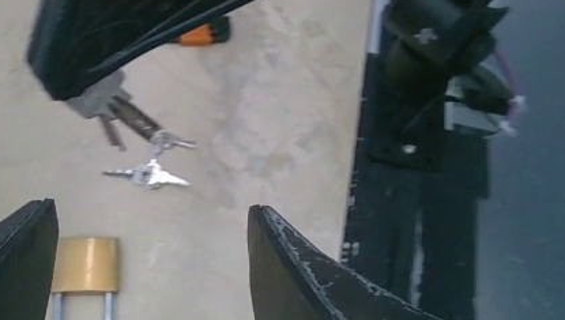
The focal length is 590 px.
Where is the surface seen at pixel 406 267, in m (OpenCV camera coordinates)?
(0.101, 0.090, 0.527)

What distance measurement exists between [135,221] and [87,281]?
0.230 ft

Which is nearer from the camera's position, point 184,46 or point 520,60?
point 184,46

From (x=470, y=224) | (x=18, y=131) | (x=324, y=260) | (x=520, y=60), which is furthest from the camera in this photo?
(x=520, y=60)

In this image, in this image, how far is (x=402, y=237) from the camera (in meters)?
0.540

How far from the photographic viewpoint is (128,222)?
504 mm

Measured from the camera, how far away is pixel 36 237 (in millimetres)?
121

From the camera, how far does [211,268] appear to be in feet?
1.640

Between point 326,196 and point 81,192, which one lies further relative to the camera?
point 326,196

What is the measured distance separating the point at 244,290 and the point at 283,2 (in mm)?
329

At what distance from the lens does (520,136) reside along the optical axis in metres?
0.614

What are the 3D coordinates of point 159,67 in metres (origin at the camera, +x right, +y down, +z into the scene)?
(-0.127, -0.095, 0.587)

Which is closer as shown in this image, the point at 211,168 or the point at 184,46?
the point at 211,168

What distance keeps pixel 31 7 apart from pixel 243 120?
265 millimetres

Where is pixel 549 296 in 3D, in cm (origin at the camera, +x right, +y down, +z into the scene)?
(21.8, 11.2, 53.9)

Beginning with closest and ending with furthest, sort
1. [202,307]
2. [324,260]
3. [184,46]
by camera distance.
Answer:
[324,260] → [202,307] → [184,46]

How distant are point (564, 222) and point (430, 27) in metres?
0.221

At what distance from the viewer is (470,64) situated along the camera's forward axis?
0.524m

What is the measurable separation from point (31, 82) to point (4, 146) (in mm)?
76

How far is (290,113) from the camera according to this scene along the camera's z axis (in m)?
0.588

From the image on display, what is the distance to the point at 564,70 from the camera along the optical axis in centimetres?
66.6

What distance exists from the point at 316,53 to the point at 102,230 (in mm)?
291

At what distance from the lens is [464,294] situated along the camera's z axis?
0.525m
